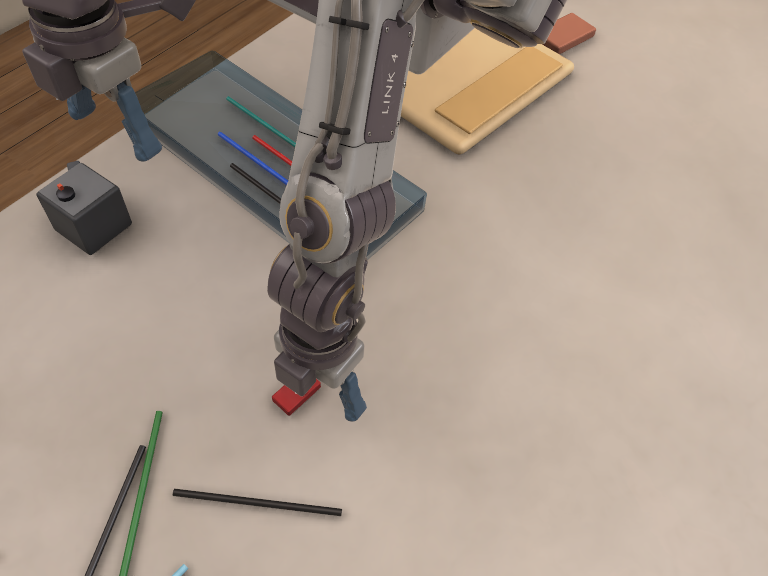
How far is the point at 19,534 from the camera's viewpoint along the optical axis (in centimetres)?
64.5

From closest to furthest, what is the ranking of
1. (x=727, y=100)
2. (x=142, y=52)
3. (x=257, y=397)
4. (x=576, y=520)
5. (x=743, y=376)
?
(x=576, y=520) → (x=257, y=397) → (x=743, y=376) → (x=727, y=100) → (x=142, y=52)

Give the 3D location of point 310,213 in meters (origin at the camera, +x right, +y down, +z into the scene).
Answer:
(-0.050, -0.051, 0.460)

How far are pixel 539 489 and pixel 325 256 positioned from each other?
0.386 meters

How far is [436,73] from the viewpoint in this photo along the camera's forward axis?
3.462ft

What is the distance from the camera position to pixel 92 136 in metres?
1.965

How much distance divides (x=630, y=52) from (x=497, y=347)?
26.11 inches

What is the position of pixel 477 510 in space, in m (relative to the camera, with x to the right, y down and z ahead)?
(0.096, 0.228, 0.687)

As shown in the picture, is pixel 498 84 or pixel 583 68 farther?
pixel 583 68

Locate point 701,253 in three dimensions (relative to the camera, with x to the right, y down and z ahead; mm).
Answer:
(428, -47, 905)

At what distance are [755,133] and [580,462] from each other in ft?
2.163

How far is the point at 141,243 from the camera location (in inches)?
33.64

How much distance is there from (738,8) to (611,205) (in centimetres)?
62.0

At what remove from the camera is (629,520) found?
0.691 meters

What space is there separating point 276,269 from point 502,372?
364 millimetres

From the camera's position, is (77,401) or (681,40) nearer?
(77,401)

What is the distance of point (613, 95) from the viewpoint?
3.566ft

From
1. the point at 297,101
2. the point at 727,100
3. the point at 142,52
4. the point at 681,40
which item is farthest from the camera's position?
the point at 142,52

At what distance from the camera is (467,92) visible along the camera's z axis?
3.360 feet

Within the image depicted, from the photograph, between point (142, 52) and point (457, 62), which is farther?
point (142, 52)

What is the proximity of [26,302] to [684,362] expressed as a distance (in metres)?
0.787

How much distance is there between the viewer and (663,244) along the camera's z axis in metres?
0.910

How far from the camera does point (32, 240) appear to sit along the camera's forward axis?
0.846m
